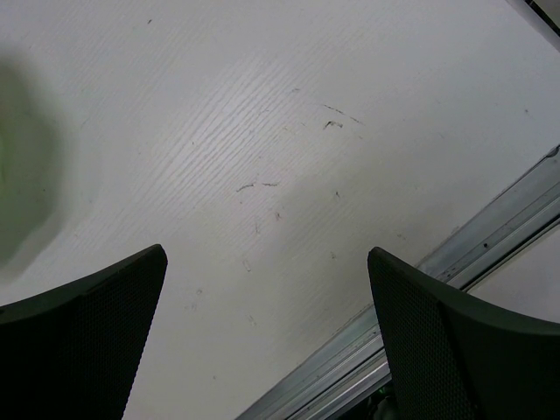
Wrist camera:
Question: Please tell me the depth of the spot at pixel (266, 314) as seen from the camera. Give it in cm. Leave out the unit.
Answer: 29.4

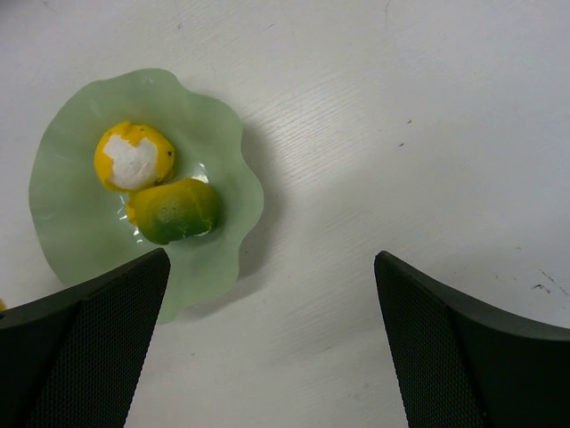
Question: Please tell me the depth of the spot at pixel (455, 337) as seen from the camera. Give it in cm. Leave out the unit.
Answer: 7.9

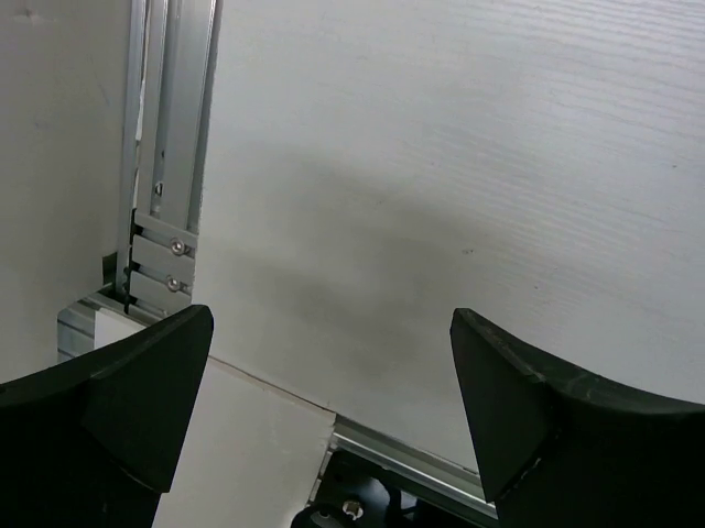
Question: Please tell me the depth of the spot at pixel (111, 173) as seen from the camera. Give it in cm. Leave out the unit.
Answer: 29.8

